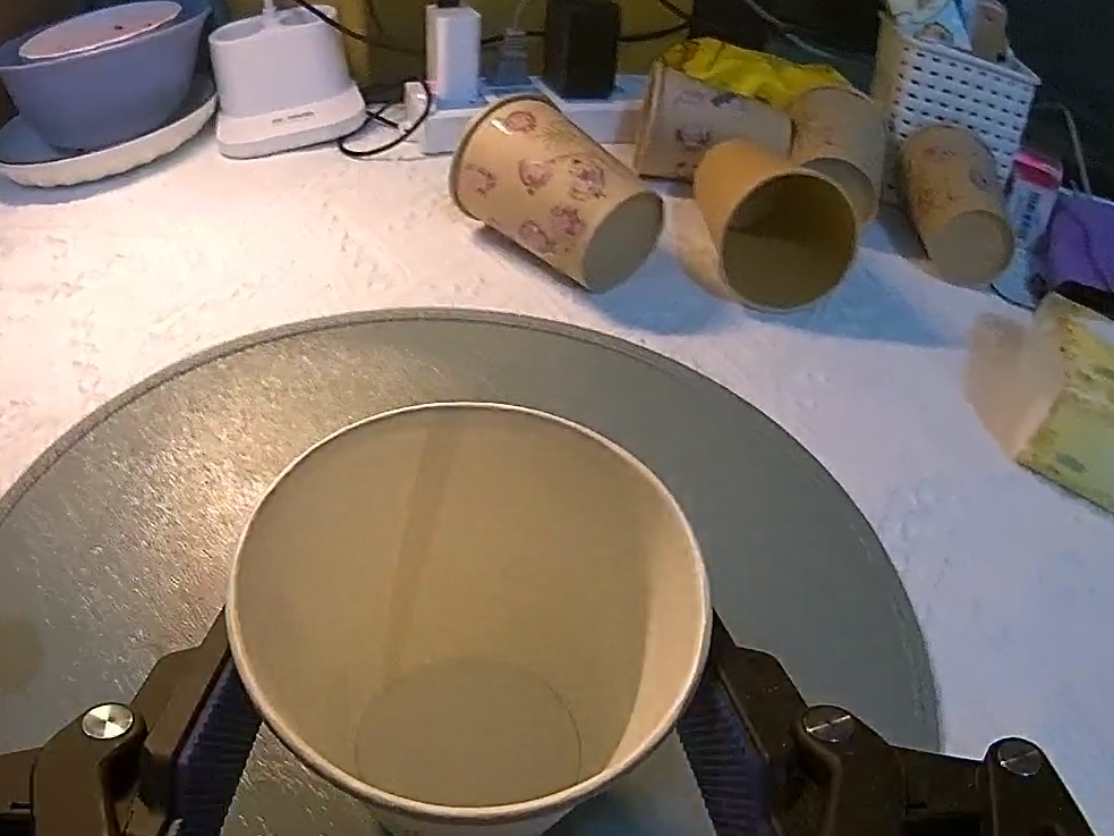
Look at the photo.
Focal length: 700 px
Q1. Swiping on a touchscreen showing this image from the cup straight over to the desk lamp, would the swipe go right or left?
A1. left

Q2. If one arm comes in from the left edge of the photo and another from the right, which arm is nearer to the desk lamp, right or left?
A2. left

Q3. Suppose the white basket at pixel 918,81 gets nudged to the right in the picture; would it end up more centred?
A3. no

